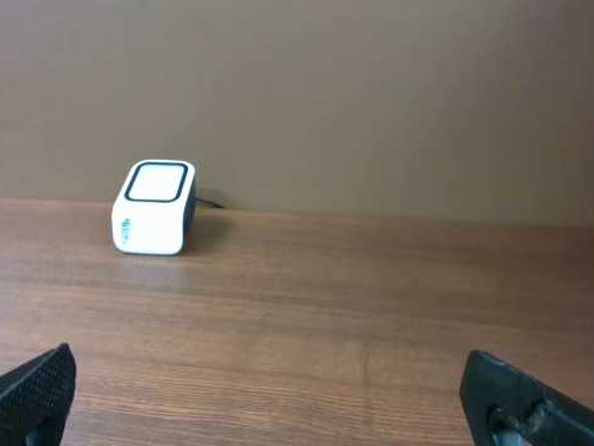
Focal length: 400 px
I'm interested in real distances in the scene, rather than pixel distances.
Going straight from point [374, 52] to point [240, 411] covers 45.6 cm.
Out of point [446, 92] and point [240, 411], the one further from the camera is point [446, 92].
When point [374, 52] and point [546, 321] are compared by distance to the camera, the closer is point [546, 321].
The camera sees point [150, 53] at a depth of 53.3 cm.
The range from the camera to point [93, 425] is 27.6 cm.
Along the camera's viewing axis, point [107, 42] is 52.7 cm out.
